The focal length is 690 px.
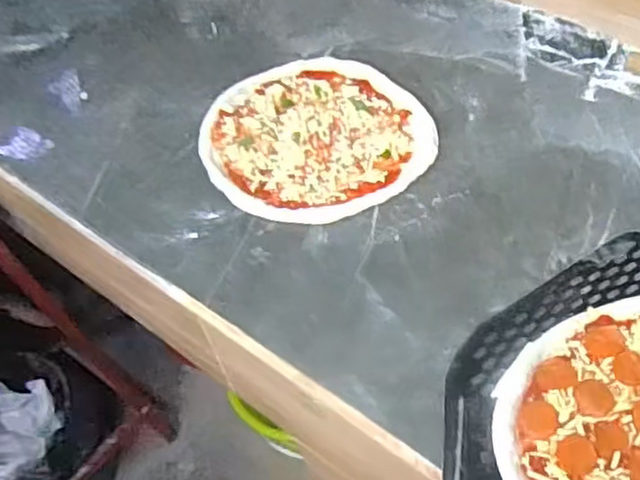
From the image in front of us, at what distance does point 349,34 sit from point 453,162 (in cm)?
32.4

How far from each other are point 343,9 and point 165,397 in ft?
3.42

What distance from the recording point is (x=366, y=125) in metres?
0.95

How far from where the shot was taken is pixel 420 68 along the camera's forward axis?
1031mm

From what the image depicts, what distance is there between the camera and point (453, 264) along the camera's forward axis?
2.594 ft

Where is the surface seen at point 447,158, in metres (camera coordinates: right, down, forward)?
(0.174, -0.107, 0.903)

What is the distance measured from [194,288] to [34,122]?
16.84 inches

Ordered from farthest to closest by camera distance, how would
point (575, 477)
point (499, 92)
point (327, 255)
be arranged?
point (499, 92) > point (327, 255) > point (575, 477)

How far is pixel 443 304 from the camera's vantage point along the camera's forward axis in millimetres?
760

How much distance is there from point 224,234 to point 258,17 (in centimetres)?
44.8

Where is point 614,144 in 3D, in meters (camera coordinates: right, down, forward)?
(0.396, -0.127, 0.881)

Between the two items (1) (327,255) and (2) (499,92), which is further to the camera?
(2) (499,92)

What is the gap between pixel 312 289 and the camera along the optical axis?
80.4 centimetres

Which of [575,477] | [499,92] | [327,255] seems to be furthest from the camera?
[499,92]

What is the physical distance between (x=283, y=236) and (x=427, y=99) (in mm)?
302

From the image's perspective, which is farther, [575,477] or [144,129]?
[144,129]

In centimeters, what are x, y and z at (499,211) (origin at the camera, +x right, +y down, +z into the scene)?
(22.8, -3.5, 83.5)

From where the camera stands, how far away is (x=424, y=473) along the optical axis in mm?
646

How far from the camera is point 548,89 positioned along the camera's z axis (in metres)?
0.96

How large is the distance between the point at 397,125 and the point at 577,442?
49.7cm

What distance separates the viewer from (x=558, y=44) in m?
1.02

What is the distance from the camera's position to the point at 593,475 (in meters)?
0.60

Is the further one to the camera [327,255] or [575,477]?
[327,255]
